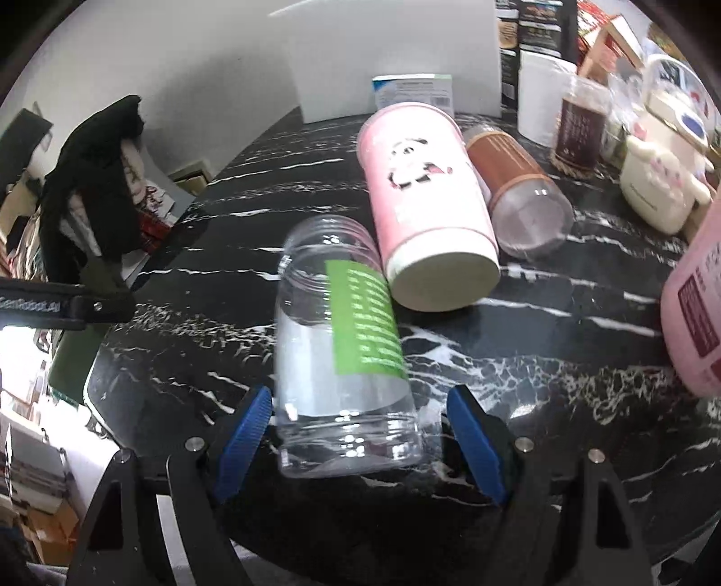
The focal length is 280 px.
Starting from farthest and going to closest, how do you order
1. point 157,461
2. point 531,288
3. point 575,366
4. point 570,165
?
point 570,165 → point 531,288 → point 575,366 → point 157,461

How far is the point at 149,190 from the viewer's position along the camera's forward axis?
663mm

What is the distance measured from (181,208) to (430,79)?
892 mm

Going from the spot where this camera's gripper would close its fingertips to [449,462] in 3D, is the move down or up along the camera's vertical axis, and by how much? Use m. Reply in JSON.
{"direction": "down", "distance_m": 0.039}

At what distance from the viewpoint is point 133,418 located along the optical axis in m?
0.168

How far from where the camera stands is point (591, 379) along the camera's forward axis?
0.119 metres

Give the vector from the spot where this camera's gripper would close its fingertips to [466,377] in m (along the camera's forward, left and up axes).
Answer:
(0.013, -0.058, 0.001)

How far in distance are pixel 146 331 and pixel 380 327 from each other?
24.6 centimetres

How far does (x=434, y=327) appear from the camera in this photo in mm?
162

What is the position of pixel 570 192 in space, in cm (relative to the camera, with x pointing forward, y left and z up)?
(20.6, -21.9, 12.4)

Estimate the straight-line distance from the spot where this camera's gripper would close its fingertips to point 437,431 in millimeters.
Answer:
47

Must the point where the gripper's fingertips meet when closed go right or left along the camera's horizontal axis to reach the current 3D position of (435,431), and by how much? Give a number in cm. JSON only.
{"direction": "right", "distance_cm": 3.9}

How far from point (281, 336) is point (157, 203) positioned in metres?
0.938

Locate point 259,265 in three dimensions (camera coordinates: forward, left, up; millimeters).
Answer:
(226, 85, 40)

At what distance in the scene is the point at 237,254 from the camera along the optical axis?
243 mm

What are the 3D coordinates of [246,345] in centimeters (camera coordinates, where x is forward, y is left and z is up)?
(18.4, 8.0, -2.4)

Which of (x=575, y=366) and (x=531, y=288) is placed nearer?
(x=575, y=366)

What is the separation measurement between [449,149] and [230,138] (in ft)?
2.846

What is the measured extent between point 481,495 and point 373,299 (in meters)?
0.112

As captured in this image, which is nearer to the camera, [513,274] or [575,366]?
[575,366]

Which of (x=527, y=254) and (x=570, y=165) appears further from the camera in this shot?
(x=570, y=165)

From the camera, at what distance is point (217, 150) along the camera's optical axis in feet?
2.460

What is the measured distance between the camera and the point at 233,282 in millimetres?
222

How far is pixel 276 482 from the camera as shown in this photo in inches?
5.11

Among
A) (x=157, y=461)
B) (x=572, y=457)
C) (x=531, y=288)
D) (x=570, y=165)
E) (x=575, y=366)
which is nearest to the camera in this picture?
(x=157, y=461)

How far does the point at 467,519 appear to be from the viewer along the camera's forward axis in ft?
0.330

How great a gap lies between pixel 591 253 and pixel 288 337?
9.18 inches
